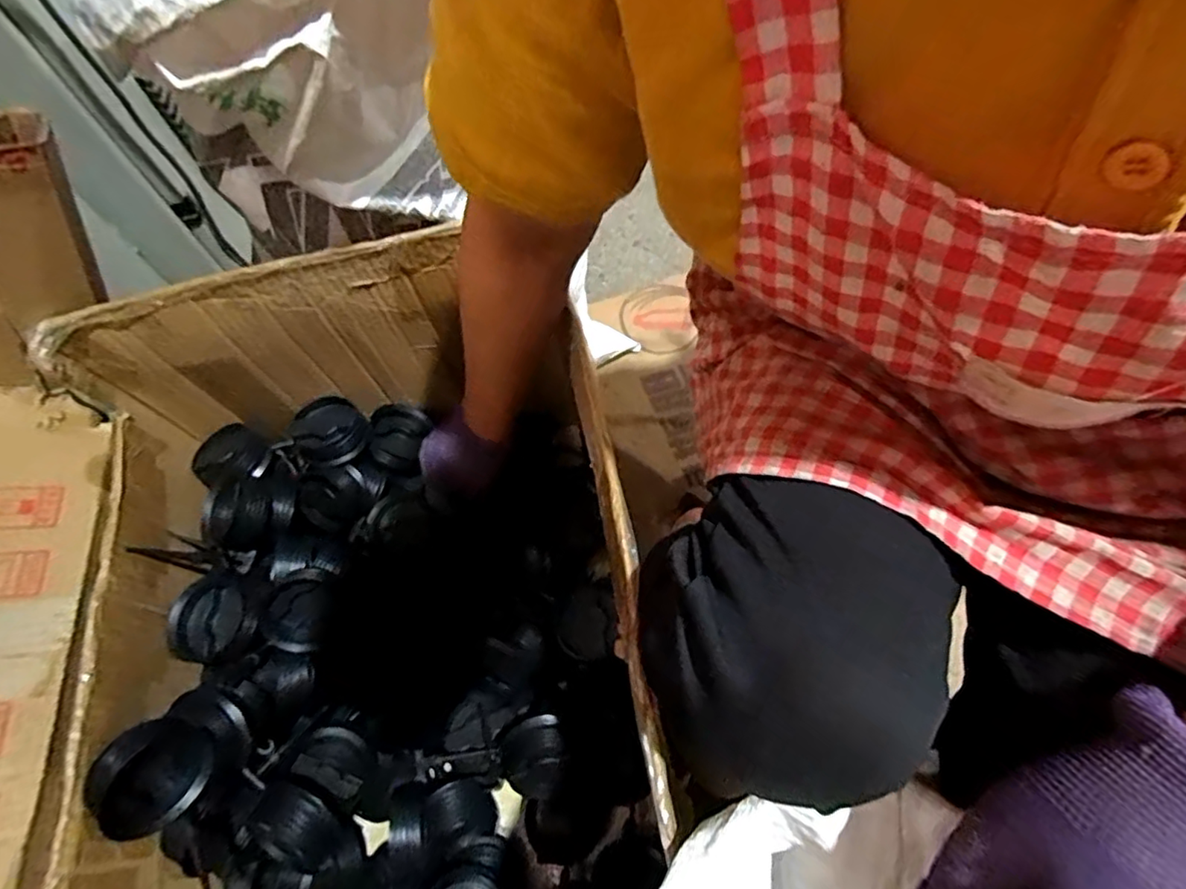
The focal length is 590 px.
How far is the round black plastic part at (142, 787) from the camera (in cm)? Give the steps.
Opposite edges: (97, 825), (211, 735)
True size ≈ 10.7 cm
Apparent size = √((211 − 97)² + (825 − 735)²) = 145 px
Depth = focal length × true size ÷ apparent size = 590 × 10.7 ÷ 145 = 43.5 cm
